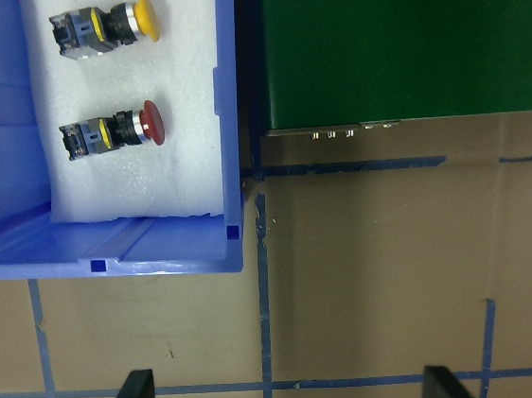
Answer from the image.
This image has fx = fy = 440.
[request] If you ran np.flipud on the photo, which side would the red-capped button at (115, 134) appear on, left or right?
(A) right
(B) left
[reply] (B) left
[request] The yellow-capped button at (107, 25) would end up on which side, left or right, if the picture were turned through 180°?
(A) left
(B) right
[reply] (B) right
[request] Which way should the camera turn, left or right, for the red-capped button at (115, 134) to leave the frame before whatever is at the centre of the current view does?
(A) right
(B) left
[reply] (A) right
